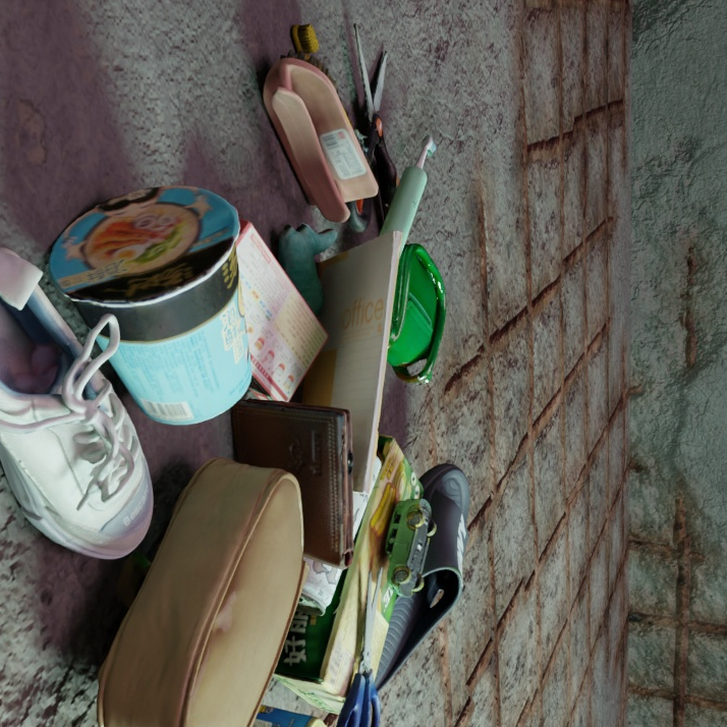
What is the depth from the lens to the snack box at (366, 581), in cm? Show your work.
Edge pixels: (416, 475), (306, 702)
Physical size across the line of sight ≈ 23.7 cm
Size in the image = sqrt((416 - 306)^2 + (702 - 475)^2) = 252 px
Focal length ≈ 930 px
Depth = focal length * physical size / size in the image = 930 * 23.7 / 252 = 87.5 cm
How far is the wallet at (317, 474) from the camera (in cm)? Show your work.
Edge pixels: (304, 404), (305, 556)
Physical size across the line of sight ≈ 11.7 cm
Size in the image = sqrt((305 - 304)^2 + (556 - 404)^2) = 152 px
Depth = focal length * physical size / size in the image = 930 * 11.7 / 152 = 71.6 cm
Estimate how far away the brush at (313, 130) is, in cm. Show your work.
Edge pixels: (278, 60), (349, 217)
Physical size across the line of sight ≈ 14.2 cm
Size in the image = sqrt((349 - 278)^2 + (217 - 60)^2) = 172 px
Depth = focal length * physical size / size in the image = 930 * 14.2 / 172 = 76.8 cm
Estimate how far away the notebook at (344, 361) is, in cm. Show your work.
Edge pixels: (384, 233), (354, 491)
Physical size across the line of sight ≈ 21.6 cm
Size in the image = sqrt((384 - 354)^2 + (491 - 233)^2) = 260 px
Depth = focal length * physical size / size in the image = 930 * 21.6 / 260 = 77.3 cm
